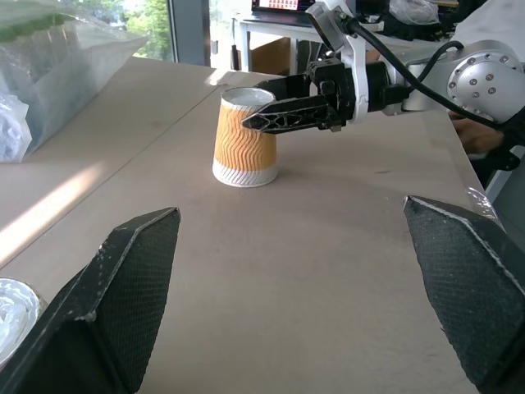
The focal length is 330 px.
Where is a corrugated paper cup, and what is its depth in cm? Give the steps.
Position in the image: (244, 159)
Edges: (244, 88), (244, 187)
Apparent span = 187 - 88 = 99 px
Real span ≈ 10.1 cm
Distance = focal length * real span / apparent span = 330 * 10.1 / 99 = 33.7 cm
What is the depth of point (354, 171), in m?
0.38
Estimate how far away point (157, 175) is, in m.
0.35
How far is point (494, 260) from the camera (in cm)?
6.4
